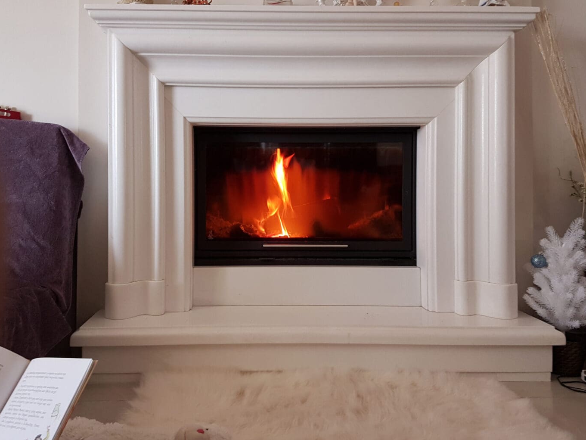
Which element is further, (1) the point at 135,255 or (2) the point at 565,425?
(1) the point at 135,255

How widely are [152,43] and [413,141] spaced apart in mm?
1140

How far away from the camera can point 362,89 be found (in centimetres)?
184

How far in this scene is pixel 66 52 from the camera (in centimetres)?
205

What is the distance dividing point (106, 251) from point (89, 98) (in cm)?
68

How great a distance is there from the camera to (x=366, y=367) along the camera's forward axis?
1651 mm

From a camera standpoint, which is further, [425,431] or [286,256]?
[286,256]

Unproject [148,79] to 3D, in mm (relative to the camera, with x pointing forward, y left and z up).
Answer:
(1789, 570, 557)

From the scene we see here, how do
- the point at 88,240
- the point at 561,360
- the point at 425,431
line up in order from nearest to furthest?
1. the point at 425,431
2. the point at 561,360
3. the point at 88,240

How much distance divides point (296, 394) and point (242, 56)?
126cm

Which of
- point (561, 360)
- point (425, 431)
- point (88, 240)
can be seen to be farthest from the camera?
point (88, 240)

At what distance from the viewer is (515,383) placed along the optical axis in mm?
1636

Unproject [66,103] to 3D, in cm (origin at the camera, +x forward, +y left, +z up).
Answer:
(205, 103, 53)

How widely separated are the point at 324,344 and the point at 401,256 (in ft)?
1.90

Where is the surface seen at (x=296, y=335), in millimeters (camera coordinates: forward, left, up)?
(1630, -13, -414)

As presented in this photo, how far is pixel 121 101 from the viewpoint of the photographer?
1.72 metres

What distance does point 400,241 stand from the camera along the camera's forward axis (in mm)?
1997

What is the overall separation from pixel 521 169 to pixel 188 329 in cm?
159

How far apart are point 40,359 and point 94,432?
35 cm

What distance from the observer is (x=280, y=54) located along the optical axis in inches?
69.4

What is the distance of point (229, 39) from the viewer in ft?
5.63

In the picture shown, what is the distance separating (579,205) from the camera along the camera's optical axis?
2.10 metres

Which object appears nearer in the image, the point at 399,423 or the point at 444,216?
the point at 399,423
